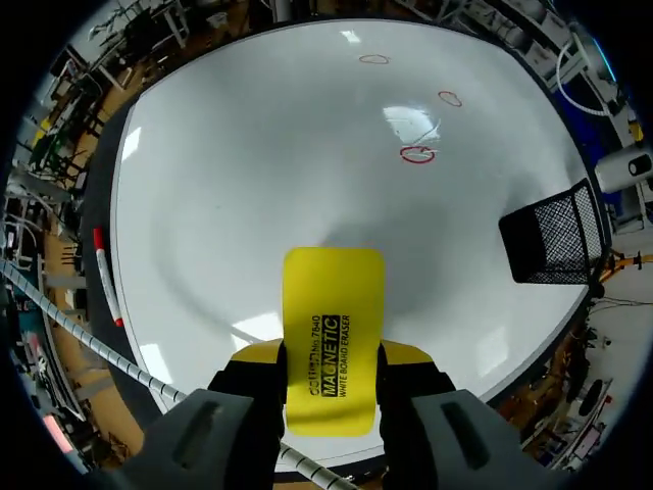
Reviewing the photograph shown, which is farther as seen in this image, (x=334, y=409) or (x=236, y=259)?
(x=236, y=259)

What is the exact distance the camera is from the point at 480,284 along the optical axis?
16.2 cm

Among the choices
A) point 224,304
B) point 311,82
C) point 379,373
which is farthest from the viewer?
point 311,82

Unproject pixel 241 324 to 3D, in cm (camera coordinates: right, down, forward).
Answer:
(-7.4, 6.1, 15.7)

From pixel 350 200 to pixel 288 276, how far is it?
0.313 ft

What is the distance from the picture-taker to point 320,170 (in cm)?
17.1

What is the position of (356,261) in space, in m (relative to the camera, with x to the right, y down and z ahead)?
(0.011, 0.005, 0.097)

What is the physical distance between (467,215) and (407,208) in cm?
6.3

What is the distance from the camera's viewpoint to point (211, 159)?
0.564 ft

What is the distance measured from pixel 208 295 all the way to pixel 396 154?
8.08 inches

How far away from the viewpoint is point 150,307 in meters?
0.156

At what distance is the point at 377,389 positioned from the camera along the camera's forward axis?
8.4 centimetres

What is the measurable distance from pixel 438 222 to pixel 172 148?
285 mm

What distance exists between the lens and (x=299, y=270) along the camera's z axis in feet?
0.316

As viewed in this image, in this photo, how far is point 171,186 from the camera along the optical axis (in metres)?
0.169

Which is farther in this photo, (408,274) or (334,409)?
(408,274)

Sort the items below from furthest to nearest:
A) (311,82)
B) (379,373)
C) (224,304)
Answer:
(311,82), (224,304), (379,373)

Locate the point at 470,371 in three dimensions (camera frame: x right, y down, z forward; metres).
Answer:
(0.135, 0.118, 0.153)

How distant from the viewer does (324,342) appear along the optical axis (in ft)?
0.298

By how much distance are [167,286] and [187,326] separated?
0.139ft

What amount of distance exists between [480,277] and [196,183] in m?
0.280

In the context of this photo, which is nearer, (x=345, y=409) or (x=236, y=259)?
(x=345, y=409)

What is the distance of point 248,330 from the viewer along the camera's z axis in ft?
0.515
